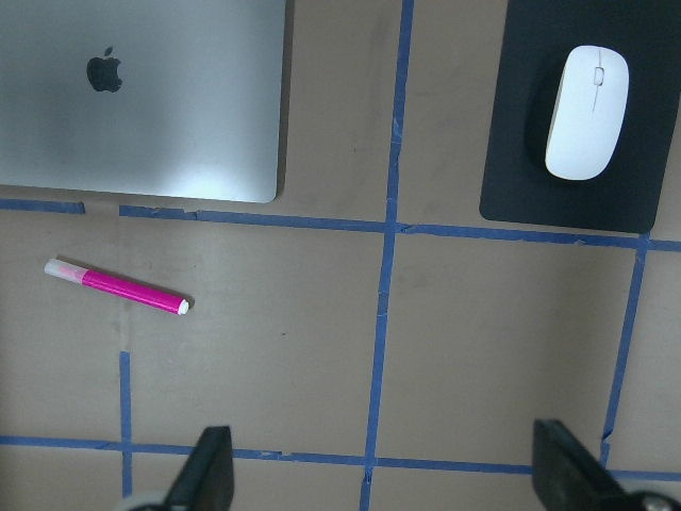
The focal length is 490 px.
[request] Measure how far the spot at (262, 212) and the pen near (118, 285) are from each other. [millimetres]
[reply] It's about 150 millimetres.
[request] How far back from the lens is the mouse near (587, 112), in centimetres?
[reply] 41.6 centimetres.
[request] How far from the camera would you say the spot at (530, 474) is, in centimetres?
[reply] Roughly 50.7 centimetres from the viewpoint.
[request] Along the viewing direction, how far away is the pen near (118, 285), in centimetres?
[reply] Maybe 45.6 centimetres.
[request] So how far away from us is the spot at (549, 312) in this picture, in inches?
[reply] Roughly 18.7 inches from the viewpoint.
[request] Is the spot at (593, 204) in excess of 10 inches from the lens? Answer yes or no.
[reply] yes
